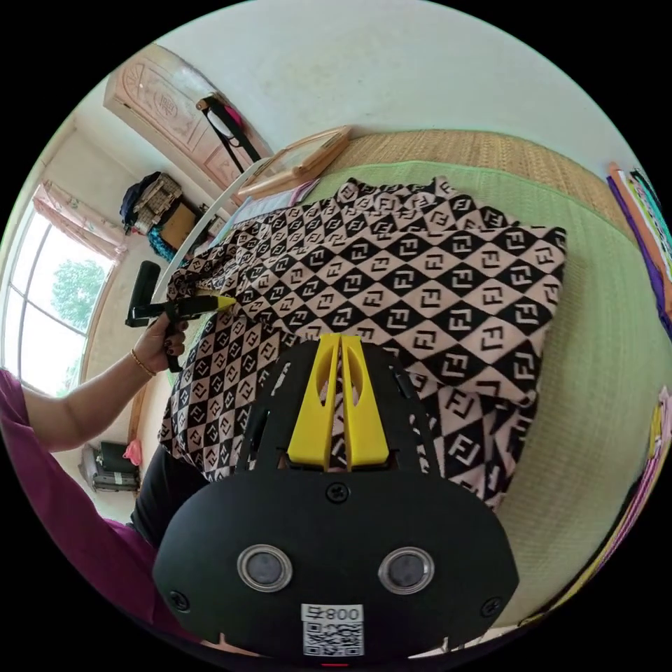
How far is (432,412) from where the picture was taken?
20.7 centimetres

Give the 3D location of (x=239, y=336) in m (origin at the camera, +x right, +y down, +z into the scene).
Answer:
(-0.209, -0.015, 0.378)

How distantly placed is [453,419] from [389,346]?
0.381ft

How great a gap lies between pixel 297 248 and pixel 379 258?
205 millimetres

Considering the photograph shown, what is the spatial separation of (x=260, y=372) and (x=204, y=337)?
21.0cm

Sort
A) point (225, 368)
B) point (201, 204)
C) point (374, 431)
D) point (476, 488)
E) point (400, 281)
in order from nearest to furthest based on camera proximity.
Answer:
point (374, 431), point (476, 488), point (400, 281), point (225, 368), point (201, 204)

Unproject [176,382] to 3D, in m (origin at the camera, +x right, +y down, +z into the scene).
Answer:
(-0.403, 0.095, 0.386)

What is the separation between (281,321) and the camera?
32.5 centimetres

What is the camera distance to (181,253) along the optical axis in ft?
2.228

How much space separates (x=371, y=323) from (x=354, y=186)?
0.345 metres

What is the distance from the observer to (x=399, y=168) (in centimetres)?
37.3

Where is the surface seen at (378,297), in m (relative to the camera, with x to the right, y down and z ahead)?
(0.053, -0.065, 0.272)

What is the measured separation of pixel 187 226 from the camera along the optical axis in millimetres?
1590

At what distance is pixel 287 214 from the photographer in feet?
1.498

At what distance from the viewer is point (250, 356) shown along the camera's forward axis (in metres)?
0.344

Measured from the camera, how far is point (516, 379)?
0.525 feet

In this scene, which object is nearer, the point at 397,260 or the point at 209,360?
the point at 397,260

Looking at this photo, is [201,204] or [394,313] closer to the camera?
[394,313]

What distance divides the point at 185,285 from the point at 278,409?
764 mm

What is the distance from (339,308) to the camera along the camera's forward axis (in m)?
0.292

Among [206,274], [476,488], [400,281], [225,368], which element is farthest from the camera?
[206,274]

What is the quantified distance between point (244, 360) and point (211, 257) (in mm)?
463
